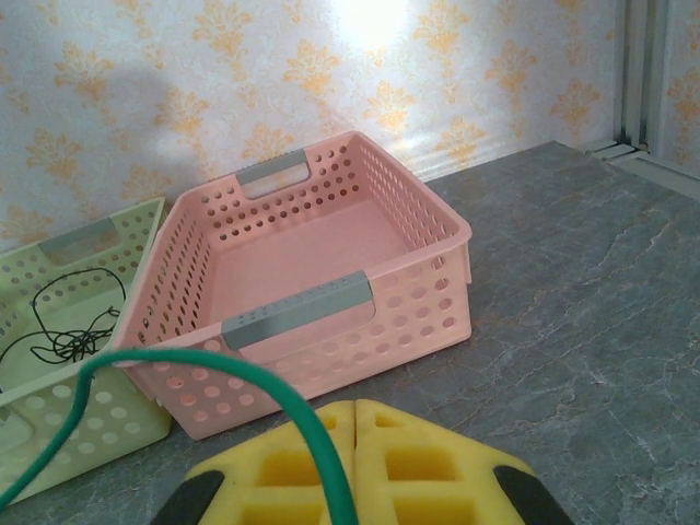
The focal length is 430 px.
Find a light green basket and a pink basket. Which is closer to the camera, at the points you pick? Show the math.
Light green basket: at (123, 421), depth ≈ 26.1 cm
Pink basket: at (334, 243), depth ≈ 44.0 cm
Depths: 26.1 < 44.0
Answer: light green basket
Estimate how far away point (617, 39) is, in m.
0.470
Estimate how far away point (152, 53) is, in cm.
41.6
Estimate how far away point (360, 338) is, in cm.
25.2
